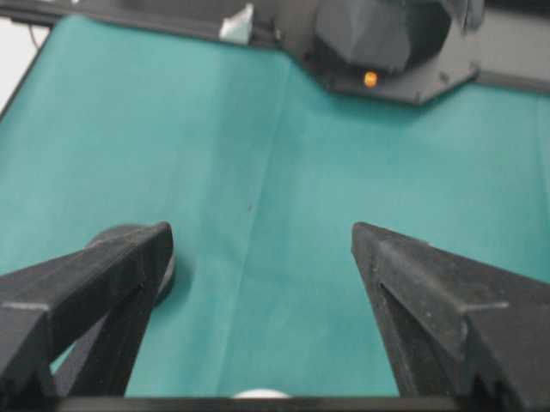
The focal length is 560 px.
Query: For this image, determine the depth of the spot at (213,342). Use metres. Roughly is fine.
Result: around 0.38 metres
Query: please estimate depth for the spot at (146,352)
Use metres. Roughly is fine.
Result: around 0.37 metres
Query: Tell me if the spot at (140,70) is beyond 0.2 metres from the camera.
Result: yes
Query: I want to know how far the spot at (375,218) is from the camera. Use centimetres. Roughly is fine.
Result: around 44 centimetres
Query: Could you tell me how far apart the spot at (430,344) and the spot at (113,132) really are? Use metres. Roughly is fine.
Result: around 0.40 metres
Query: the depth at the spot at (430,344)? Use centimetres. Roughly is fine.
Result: around 12 centimetres
